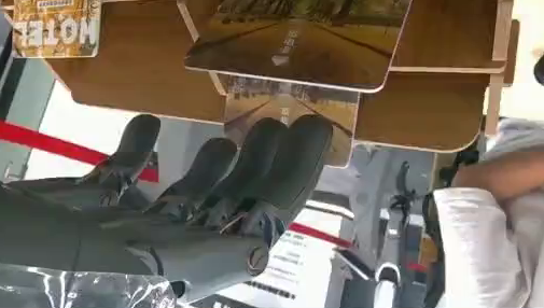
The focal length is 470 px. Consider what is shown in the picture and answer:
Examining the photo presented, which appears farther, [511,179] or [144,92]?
[511,179]

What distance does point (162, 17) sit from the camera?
8.52 inches

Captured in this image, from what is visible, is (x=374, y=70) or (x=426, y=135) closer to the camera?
(x=374, y=70)

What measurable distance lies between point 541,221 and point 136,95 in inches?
29.44

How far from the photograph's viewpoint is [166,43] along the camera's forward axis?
8.34 inches

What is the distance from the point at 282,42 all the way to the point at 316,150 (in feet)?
0.141

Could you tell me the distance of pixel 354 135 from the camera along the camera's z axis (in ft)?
0.578

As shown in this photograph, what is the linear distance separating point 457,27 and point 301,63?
0.193 ft

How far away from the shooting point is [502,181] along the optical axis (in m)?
0.809

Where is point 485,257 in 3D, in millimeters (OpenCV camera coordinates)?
(321, 156, 751)

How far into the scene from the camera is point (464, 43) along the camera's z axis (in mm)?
146

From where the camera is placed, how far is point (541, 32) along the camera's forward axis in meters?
0.348

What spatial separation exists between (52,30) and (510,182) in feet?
2.595

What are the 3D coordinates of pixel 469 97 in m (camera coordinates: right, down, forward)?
(0.068, -0.020, 0.167)

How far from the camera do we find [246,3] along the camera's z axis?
0.142 meters

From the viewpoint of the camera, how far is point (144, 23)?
21.9cm

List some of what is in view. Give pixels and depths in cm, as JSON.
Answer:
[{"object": "card", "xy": [296, 37], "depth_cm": 12.8}]
